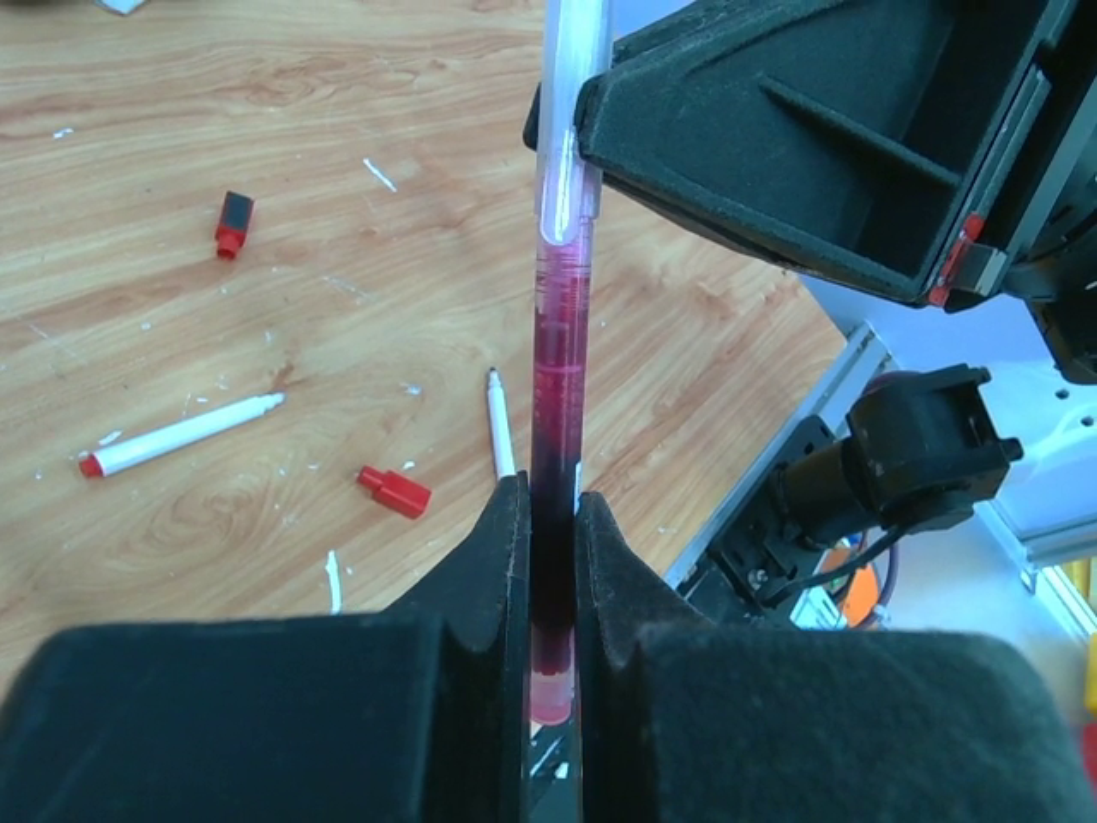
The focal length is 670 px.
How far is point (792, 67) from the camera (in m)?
0.116
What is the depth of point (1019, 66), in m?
0.124
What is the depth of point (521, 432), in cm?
38.1
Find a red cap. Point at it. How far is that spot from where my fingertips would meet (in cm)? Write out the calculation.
Where the fingertips would meet: pixel (555, 501), depth ≈ 14.9 cm
Red cap: pixel (398, 492), depth ≈ 31.1 cm
Ahead = object depth - fingertip depth = 31.1 - 14.9 = 16.2 cm
Right of the fingertips ≈ -7.4 cm
Down from the fingertips ≈ 1.6 cm
Distance = √(ahead² + right² + down²) = √(16.2² + (-7.4)² + 1.6²) = 17.9 cm
